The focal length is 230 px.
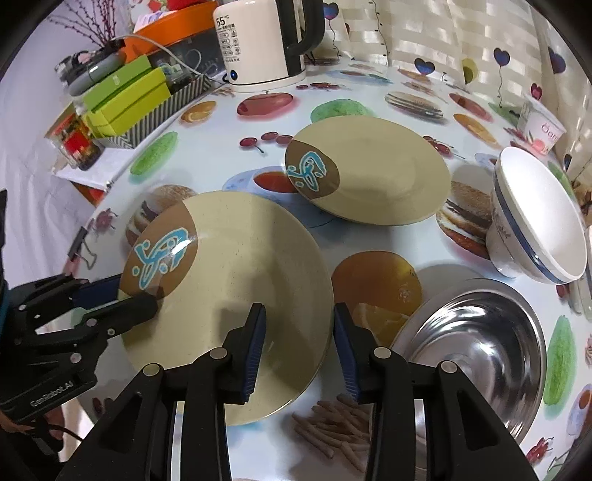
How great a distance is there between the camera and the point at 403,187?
172 millimetres

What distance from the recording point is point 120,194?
0.781 ft

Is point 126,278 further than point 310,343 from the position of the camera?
Yes

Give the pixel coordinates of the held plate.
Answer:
(237, 281)

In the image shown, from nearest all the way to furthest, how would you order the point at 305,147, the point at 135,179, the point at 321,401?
the point at 321,401, the point at 305,147, the point at 135,179

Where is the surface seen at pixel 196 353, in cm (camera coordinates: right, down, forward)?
(-6.4, 6.6, 12.6)

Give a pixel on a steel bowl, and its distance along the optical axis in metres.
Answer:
[477, 333], 0.107 metres

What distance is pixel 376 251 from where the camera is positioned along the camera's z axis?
158mm

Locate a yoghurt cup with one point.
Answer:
(540, 128)

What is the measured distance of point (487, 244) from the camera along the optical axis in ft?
0.479

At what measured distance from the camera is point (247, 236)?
14.6cm

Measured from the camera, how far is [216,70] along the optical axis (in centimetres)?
42.3

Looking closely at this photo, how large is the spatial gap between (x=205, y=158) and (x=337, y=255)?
191mm

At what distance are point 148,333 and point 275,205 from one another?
4.92 inches

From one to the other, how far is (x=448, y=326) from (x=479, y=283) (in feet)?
0.110

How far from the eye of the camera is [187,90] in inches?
13.09

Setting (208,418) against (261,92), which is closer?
(208,418)

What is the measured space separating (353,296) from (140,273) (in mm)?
152

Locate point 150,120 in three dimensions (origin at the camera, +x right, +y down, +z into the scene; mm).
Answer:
(-261, -236, 297)

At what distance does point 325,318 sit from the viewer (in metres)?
0.110
